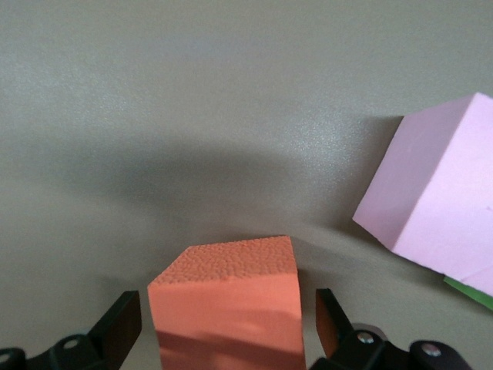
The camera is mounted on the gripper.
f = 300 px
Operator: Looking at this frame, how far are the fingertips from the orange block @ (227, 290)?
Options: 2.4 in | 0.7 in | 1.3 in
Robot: 2.4 in
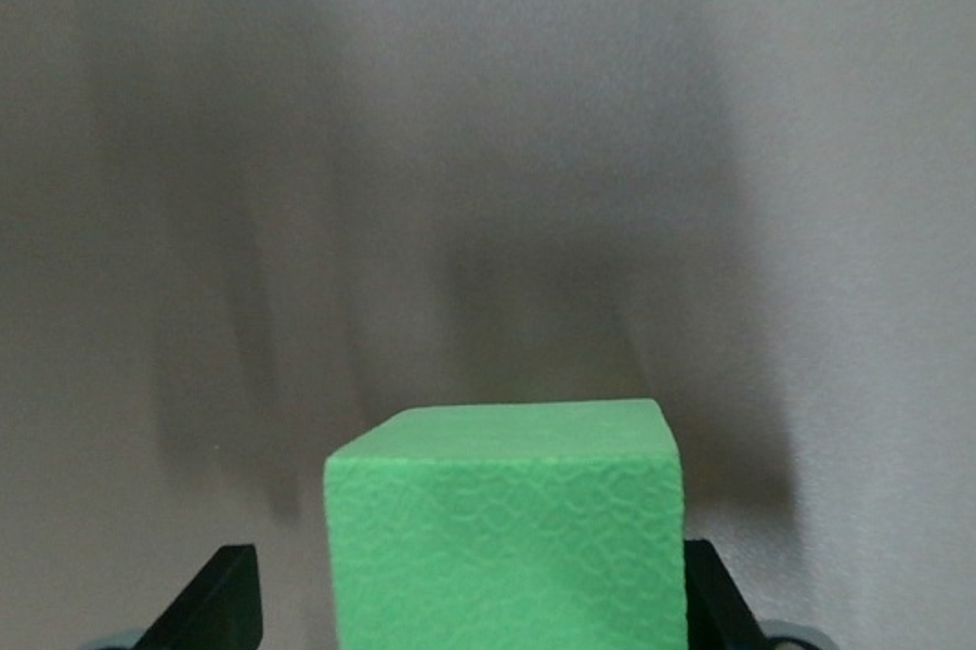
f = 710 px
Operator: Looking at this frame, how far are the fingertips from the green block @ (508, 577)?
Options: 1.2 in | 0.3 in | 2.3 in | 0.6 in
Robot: 2.3 in
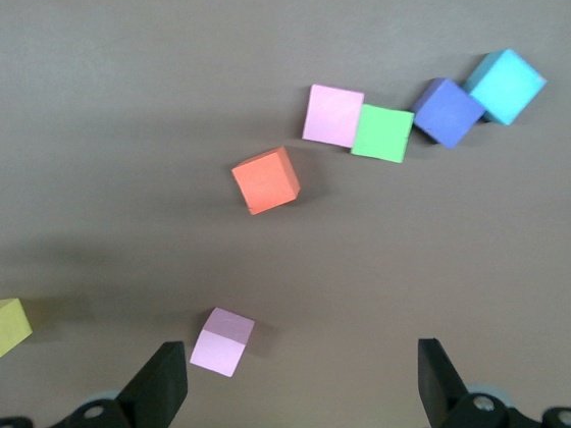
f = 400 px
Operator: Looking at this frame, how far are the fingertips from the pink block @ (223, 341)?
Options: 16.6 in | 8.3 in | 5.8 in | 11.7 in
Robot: 16.6 in
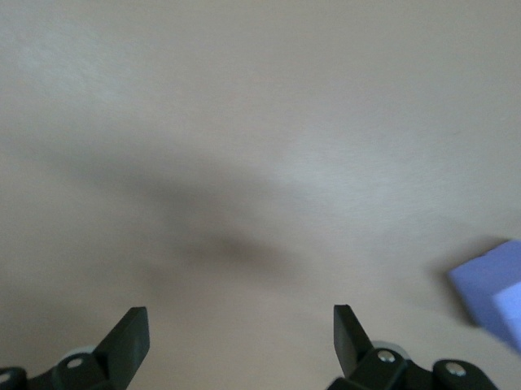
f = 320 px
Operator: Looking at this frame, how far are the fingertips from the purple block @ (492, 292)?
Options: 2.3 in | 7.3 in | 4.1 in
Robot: 7.3 in
